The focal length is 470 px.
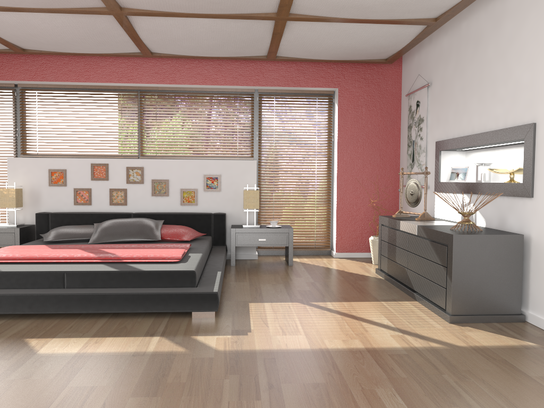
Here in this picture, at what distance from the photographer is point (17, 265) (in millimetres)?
3517

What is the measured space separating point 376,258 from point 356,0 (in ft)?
9.50

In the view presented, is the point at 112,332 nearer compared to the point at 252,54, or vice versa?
the point at 112,332

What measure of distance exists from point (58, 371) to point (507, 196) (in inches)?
126

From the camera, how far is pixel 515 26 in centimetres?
345

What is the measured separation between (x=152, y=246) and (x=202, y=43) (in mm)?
2058

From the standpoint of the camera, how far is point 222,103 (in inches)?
234

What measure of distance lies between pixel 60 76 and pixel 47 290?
10.7ft

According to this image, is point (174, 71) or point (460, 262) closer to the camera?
point (460, 262)

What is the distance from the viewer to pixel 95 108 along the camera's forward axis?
579cm

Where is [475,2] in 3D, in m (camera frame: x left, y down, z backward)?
(-1.74, -1.72, -4.03)

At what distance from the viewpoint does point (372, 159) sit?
5874 mm

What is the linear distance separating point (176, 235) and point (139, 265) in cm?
135

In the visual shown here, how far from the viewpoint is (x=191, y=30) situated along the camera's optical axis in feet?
14.2

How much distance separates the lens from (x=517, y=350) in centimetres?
270

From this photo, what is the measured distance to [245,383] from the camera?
2.24 metres

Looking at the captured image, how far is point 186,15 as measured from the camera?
401 cm

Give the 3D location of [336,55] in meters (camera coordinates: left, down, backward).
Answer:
(-0.71, -1.63, -5.16)

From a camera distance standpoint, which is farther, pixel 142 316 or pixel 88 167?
pixel 88 167

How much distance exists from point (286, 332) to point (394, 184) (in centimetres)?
342

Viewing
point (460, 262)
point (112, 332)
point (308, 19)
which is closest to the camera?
point (112, 332)

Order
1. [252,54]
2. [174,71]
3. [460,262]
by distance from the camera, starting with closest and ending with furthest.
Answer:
[460,262]
[252,54]
[174,71]

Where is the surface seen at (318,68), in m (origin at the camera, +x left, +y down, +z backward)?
(-0.57, -1.66, -5.77)
